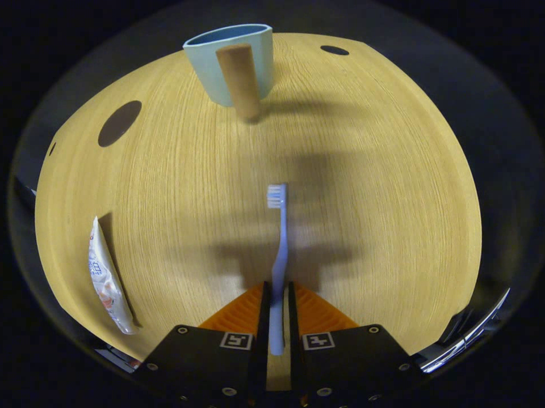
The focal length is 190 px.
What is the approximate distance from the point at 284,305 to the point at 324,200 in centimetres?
10.3

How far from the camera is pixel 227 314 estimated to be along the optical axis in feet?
0.287

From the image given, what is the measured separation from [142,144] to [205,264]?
16.6 centimetres

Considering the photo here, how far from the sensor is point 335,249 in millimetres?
135

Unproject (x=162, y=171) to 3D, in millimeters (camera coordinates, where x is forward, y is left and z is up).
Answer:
(151, 107, 36)

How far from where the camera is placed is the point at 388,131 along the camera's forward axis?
15.3 centimetres

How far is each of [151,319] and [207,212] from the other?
0.158m

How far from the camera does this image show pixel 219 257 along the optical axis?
137mm

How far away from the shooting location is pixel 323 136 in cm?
15.3

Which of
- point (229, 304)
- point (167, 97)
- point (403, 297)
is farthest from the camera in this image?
point (167, 97)

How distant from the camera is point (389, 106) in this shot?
160mm

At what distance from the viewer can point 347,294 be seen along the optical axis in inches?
5.01

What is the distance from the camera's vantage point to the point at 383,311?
12.1 centimetres

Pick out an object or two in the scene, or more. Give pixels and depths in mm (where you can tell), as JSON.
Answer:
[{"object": "wooden desktop", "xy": [377, 187], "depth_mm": 143}, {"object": "white toothpaste tube", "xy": [105, 277]}, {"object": "pale blue cup", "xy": [230, 59]}, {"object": "wooden handle", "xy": [240, 82], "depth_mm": 96}, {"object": "dark round coaster", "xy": [119, 123]}, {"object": "light blue toothbrush", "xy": [281, 237], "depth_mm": 137}]

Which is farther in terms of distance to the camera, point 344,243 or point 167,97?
point 167,97

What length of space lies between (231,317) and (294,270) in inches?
2.61

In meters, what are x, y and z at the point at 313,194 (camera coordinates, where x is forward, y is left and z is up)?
(0.143, -0.032, 0.009)

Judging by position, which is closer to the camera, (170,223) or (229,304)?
(229,304)
